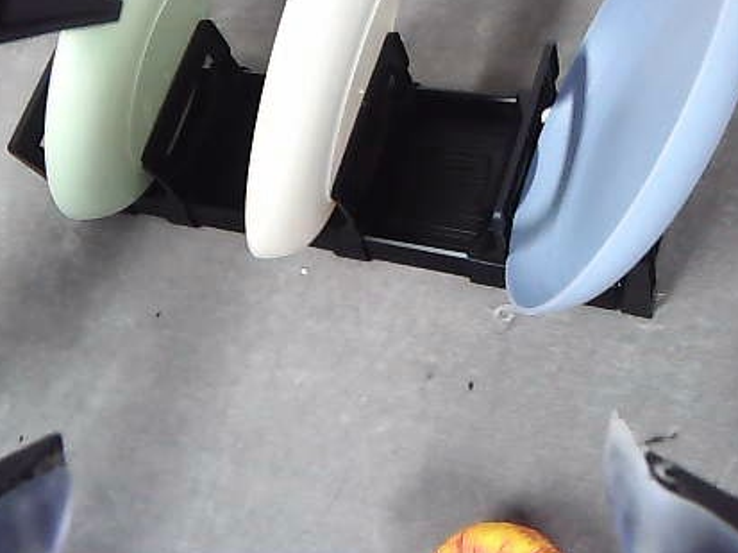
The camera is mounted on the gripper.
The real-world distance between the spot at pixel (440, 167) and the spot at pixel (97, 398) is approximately 0.26 m.
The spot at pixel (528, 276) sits 0.41 m from the camera.
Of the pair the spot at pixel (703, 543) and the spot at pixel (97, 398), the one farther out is the spot at pixel (97, 398).
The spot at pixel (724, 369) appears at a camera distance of 0.41 m.
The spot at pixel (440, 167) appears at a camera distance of 0.49 m.
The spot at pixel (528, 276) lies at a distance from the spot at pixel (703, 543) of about 0.31 m.
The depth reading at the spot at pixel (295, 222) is 0.39 m.
